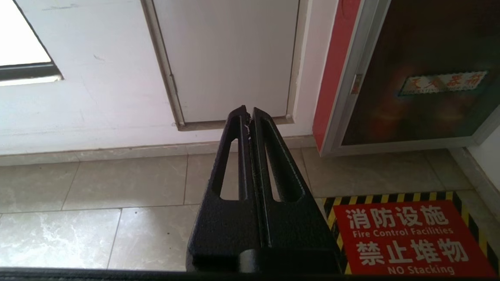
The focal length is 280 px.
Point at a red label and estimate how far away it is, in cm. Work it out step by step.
Position in the image: (406, 238)
Edge pixels: (342, 238), (473, 238)
Apparent size = 473 − 342 = 131 px
True size ≈ 51.5 cm
Distance from the camera = focal length × true size / apparent size = 280 × 51.5 / 131 = 110.1 cm
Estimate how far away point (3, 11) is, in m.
1.039
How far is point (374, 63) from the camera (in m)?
0.919
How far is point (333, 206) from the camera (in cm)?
127.2
